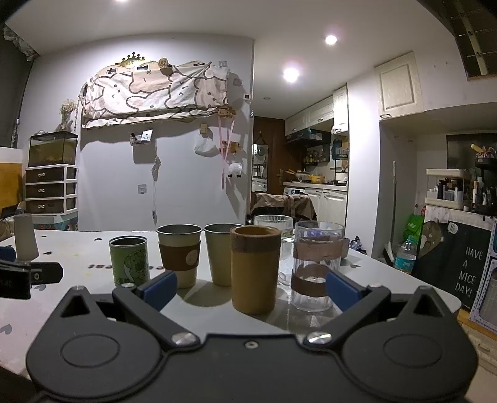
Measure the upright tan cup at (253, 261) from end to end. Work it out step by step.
Real span ≈ 13.2 cm
Edge pixels: (249, 315), (256, 226)
Apparent span = sqrt((256 - 249)^2 + (315 - 226)^2) = 89 px
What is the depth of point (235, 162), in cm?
135.0
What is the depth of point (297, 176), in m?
3.357
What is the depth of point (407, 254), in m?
1.341
